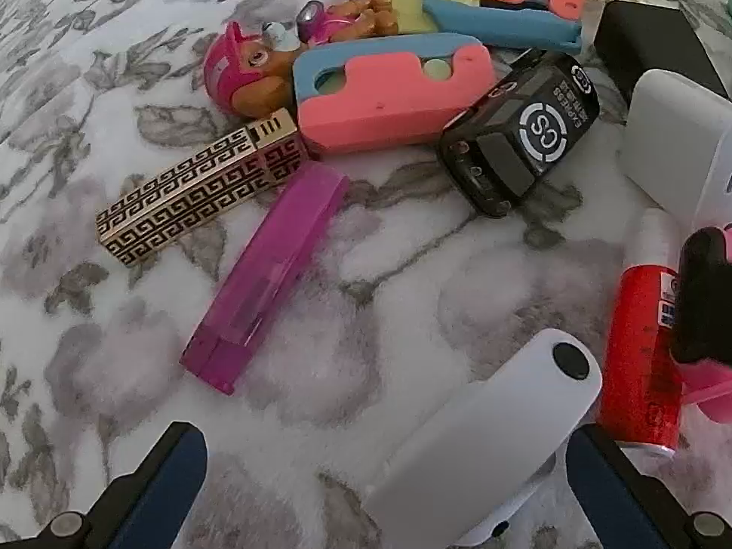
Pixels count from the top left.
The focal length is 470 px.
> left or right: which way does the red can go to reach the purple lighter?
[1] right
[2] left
[2] left
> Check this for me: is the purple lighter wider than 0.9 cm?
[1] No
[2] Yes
[2] Yes
